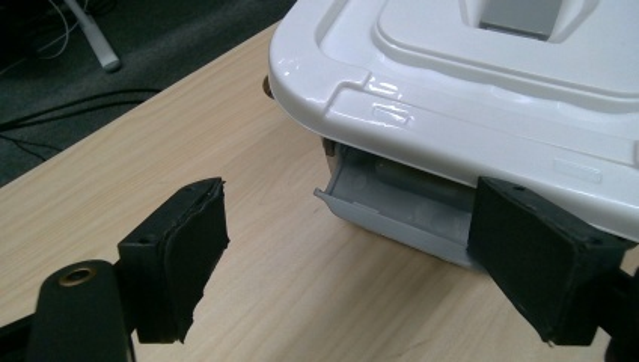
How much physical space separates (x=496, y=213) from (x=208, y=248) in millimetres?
76

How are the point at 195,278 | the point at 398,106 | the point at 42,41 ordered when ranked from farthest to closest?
the point at 42,41, the point at 398,106, the point at 195,278

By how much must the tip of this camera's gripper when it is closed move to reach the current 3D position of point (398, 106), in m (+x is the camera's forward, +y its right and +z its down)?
(0.006, 0.019, -0.035)

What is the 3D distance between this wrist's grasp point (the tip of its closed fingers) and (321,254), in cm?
11.5

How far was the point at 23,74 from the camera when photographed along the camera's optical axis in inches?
54.28

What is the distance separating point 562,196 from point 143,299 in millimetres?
107

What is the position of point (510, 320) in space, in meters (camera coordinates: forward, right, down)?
(0.190, 0.112, 0.081)

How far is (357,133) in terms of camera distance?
12.5 centimetres

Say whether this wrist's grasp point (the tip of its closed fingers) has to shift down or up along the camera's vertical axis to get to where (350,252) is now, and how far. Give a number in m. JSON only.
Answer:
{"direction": "down", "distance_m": 0.040}

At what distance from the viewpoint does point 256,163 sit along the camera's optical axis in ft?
0.869

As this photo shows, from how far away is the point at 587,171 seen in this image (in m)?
0.092

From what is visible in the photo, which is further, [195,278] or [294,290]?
[294,290]

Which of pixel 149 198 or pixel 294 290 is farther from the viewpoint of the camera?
pixel 149 198

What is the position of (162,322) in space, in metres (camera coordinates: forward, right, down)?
(0.069, -0.033, 0.030)

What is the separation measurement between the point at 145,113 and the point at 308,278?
0.730 feet

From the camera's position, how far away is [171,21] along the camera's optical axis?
1496mm

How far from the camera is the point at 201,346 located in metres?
0.197

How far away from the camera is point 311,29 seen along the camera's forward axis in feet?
0.482

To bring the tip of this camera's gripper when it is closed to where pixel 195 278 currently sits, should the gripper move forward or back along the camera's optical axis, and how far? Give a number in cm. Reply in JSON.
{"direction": "back", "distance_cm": 3.6}

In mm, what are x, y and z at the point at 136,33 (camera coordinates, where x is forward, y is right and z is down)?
(1467, -828, -666)

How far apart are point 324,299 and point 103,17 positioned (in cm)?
192.2

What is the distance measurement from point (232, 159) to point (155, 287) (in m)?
0.210

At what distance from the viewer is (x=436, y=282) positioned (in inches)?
8.05

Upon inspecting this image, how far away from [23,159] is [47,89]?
0.354 m

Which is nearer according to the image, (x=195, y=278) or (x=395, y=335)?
(x=195, y=278)

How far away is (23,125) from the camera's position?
1216 mm

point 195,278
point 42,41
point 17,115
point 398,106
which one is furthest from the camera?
point 42,41
